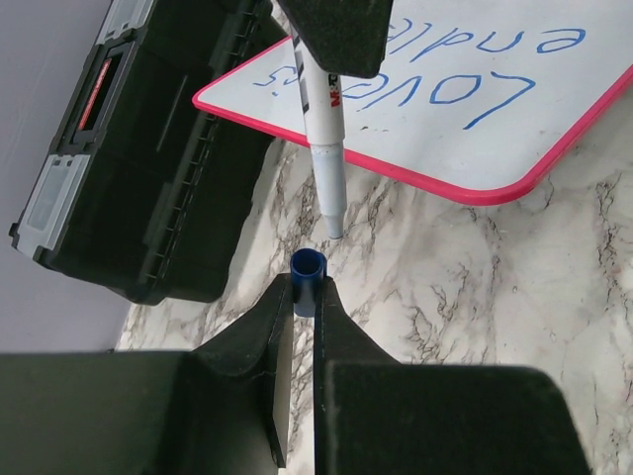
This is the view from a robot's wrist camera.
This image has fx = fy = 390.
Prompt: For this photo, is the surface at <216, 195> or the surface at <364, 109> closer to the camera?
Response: the surface at <364, 109>

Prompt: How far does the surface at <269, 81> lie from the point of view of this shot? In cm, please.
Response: 36.4 cm

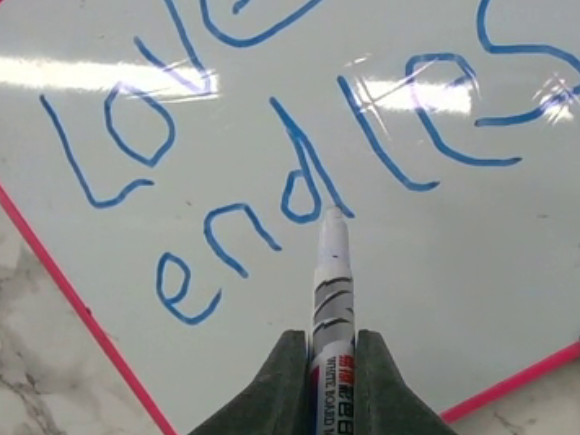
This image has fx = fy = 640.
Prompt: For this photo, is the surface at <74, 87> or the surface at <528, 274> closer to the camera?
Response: the surface at <528, 274>

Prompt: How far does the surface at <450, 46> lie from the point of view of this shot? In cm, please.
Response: 24.9 cm

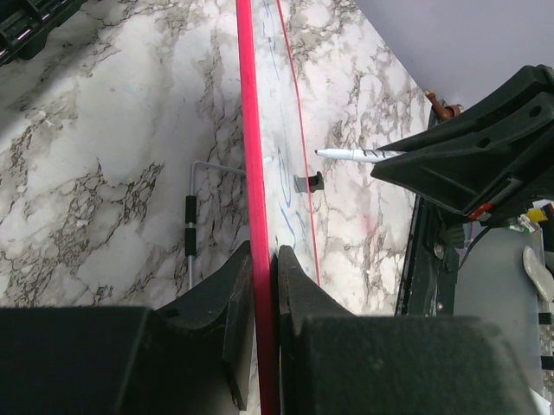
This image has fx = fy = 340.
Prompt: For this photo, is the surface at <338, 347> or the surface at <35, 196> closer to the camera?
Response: the surface at <338, 347>

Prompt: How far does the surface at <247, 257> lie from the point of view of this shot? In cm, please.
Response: 12.4 cm

